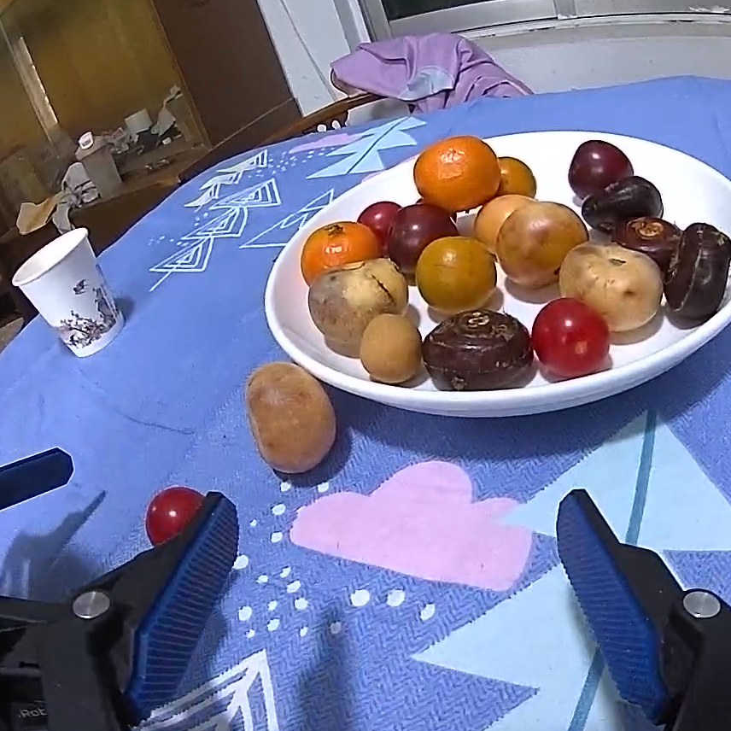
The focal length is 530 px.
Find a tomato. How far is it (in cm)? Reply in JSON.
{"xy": [569, 332], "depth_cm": 18.5}
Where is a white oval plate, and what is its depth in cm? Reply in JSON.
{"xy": [697, 194], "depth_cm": 25.1}
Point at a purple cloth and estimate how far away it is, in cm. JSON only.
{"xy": [427, 70], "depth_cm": 98.8}
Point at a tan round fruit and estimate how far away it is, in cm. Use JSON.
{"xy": [540, 232], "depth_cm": 22.2}
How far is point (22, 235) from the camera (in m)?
1.343
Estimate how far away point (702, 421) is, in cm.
17.8
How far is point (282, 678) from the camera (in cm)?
14.9
